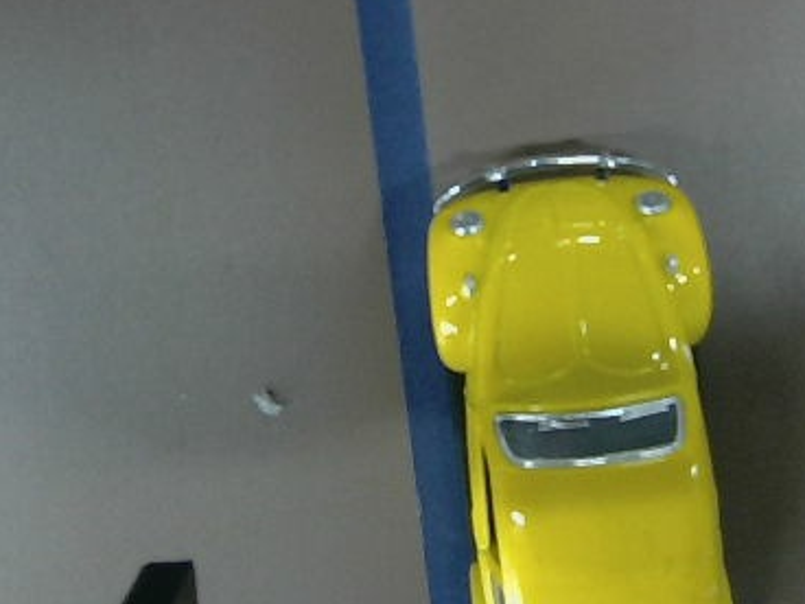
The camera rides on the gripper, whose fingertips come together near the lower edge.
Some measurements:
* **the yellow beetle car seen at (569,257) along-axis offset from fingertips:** 0.4 in
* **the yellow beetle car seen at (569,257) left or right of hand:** Right
